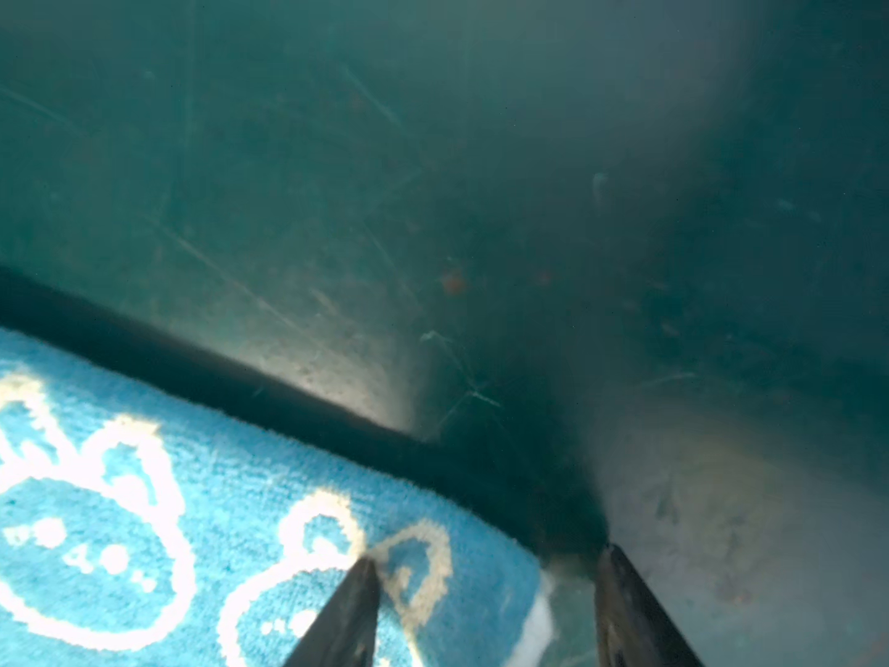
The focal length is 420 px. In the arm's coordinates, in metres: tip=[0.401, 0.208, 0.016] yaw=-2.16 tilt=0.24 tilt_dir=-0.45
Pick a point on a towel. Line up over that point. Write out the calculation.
Towel: pixel (119, 546)
Where the gripper would land: (463, 584)
Gap right in the picture ≈ -0.074 m
Gap up in the picture ≈ 0.012 m
Picture right, in the arm's axes = (cos(yaw), sin(yaw)) = (cos(-2.16), sin(-2.16)) = (-0.556, -0.831)
Picture up, in the arm's axes = (-sin(yaw), cos(yaw)) = (0.831, -0.556)
Move = gap right × picture right + gap up × picture up = -0.074 × (-0.556, -0.831) + 0.012 × (0.831, -0.556) = (0.051, 0.055) m
Target = tip + move = (0.401, 0.208) + (0.051, 0.055) = (0.452, 0.263) m
Length of the move = √(0.051² + 0.055²) = 0.075 m
Lined up to begin with (within 0.02 m)? 0.075 ≥ 0.02, so no
